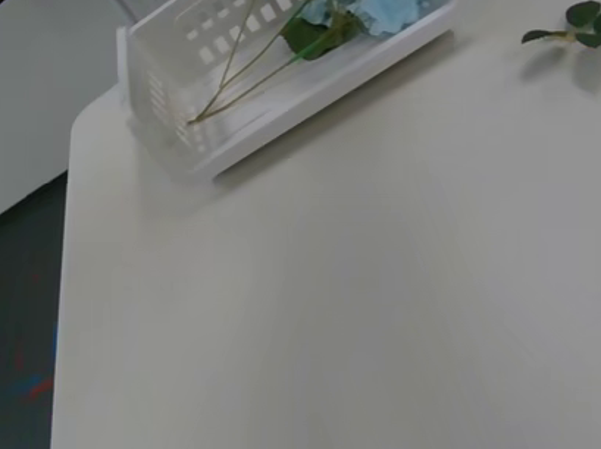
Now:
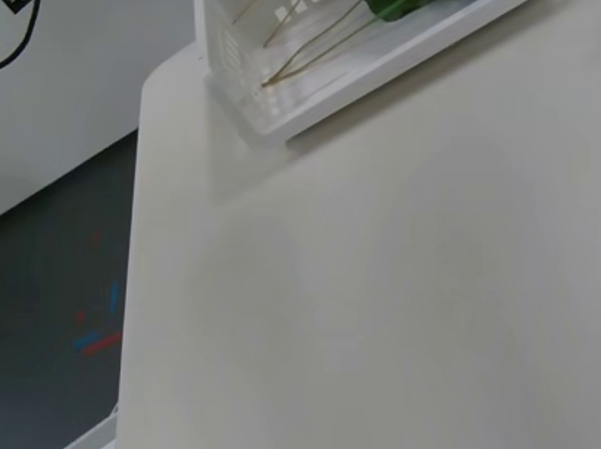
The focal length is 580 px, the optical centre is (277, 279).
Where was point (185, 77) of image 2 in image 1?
[114, 116]
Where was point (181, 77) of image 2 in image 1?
[110, 116]
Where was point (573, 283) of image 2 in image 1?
[483, 306]
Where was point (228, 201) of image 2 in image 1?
[158, 239]
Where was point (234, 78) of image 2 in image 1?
[158, 118]
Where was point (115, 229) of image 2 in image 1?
[53, 269]
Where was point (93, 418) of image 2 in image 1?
out of view
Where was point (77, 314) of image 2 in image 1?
[15, 358]
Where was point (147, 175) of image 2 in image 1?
[77, 215]
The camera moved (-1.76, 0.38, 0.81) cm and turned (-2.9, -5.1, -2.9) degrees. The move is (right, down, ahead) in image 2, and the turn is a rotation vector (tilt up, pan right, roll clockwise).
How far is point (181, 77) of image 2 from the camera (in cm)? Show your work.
Same point in image 1: (110, 116)
Lens distortion: small
Corrected for the turn = (110, 116) rotated by (2.9, 5.1, 2.9) degrees = (172, 81)
Disparity in x = 172 − 181 = -9 px, too small to triangulate
Depth by eye ≈ 91.6 cm
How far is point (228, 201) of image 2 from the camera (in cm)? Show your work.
Same point in image 1: (158, 239)
Lens distortion: small
Corrected for the turn = (158, 239) rotated by (2.9, 5.1, 2.9) degrees = (213, 206)
Disparity in x = 213 − 228 = -15 px
Pixels from centre = 213 − 277 = -64 px
Depth = (focal length × move right − pixels from centre × move ahead) / disparity = (580 × (-1.76) − (-64) × 0.81) / (-15) = (-1020.8 − (-51.84)) / (-15) = -968.96 / (-15) = 64.6 cm
